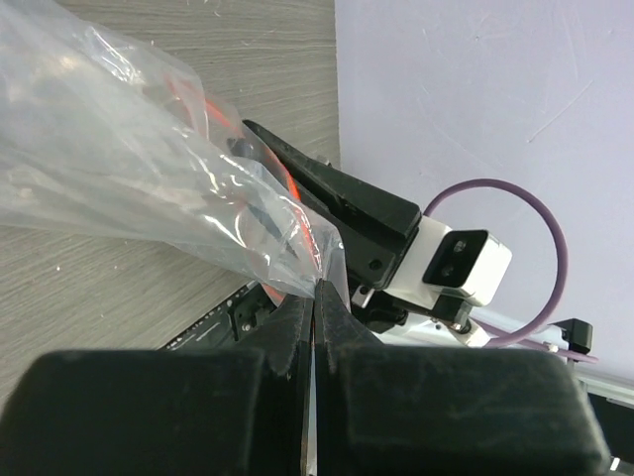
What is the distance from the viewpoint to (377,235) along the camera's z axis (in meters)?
0.238

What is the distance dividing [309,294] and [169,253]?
0.319 metres

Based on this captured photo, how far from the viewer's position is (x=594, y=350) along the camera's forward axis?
68.6 centimetres

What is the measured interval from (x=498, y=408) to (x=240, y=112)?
1.556 ft

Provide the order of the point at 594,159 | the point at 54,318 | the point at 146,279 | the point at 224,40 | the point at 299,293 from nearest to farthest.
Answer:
1. the point at 299,293
2. the point at 54,318
3. the point at 146,279
4. the point at 224,40
5. the point at 594,159

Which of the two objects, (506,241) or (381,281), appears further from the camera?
(506,241)

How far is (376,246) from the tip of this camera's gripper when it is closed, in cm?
9.4

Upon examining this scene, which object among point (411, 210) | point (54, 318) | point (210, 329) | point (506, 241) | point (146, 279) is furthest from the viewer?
point (506, 241)

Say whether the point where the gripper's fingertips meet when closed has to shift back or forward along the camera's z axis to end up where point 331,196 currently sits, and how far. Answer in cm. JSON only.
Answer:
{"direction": "forward", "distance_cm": 8.6}

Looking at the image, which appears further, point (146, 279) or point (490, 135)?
point (490, 135)

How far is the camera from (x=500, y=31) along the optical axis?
1.880ft

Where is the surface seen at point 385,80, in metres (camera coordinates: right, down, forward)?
(0.120, -0.278, 0.678)

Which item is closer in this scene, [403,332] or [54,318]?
[54,318]

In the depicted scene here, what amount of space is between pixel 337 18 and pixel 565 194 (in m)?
0.466

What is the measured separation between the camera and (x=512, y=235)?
0.679 m

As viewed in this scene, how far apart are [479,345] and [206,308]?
321 mm

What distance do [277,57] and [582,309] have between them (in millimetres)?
651

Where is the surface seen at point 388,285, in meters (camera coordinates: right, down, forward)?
(0.045, 0.028, 0.243)

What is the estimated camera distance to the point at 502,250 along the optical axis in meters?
0.237

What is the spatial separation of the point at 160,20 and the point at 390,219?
291 millimetres

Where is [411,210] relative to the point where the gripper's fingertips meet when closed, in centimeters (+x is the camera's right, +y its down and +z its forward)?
(5.9, -3.4, 8.3)

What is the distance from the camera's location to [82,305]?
328 millimetres

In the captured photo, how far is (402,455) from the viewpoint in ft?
0.095

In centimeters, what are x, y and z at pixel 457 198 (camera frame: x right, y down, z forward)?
(25.3, -7.4, 70.2)

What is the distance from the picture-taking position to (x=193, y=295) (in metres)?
0.443

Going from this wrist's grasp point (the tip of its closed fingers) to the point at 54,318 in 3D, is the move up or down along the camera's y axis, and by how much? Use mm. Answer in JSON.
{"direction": "down", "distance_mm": 46}

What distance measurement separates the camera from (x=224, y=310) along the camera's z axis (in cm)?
49.4
